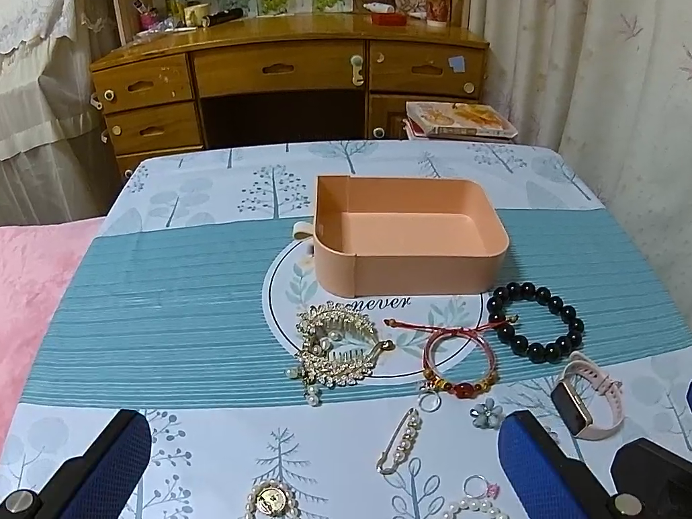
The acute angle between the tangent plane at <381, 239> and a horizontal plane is 1 degree.
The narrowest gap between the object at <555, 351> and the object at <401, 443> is 0.10m.
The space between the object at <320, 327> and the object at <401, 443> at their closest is 0.04m.
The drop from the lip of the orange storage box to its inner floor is 0.05m.
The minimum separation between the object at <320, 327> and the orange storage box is 0.01m.
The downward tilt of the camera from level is 41 degrees.
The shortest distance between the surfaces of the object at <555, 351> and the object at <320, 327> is 0.09m.
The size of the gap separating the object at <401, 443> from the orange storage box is 0.11m.
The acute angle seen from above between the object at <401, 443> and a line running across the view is 61 degrees.
